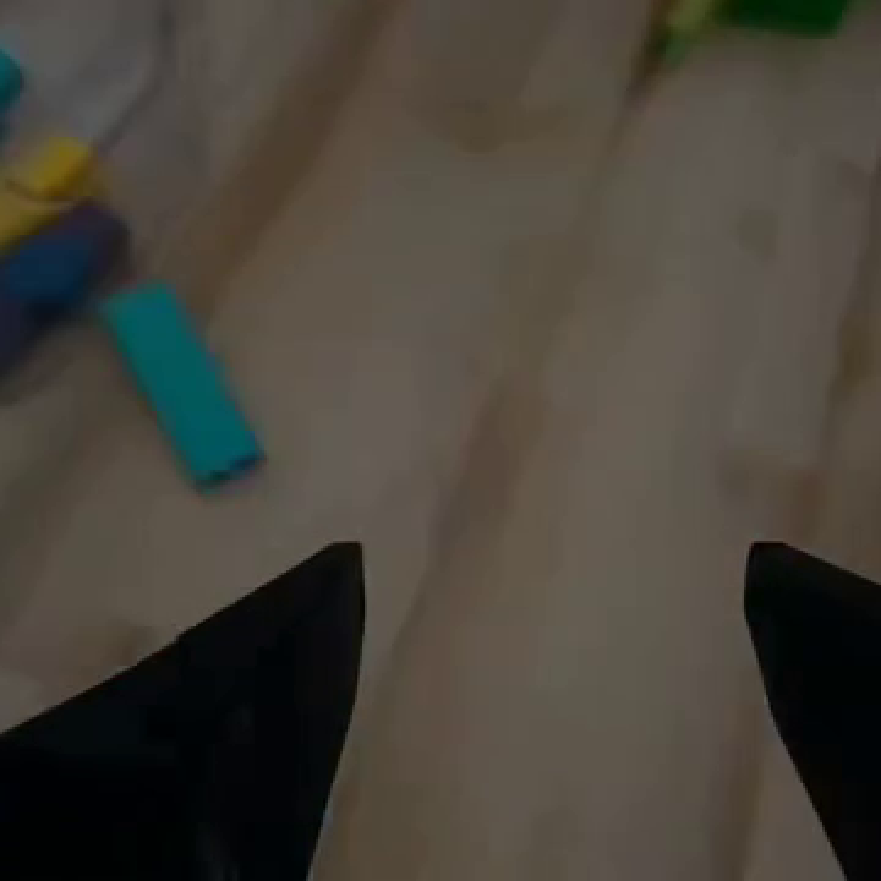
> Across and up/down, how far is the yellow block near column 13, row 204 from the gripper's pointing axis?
left by 7.1 in / up by 1.6 in
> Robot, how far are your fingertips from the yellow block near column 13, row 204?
10.5 in
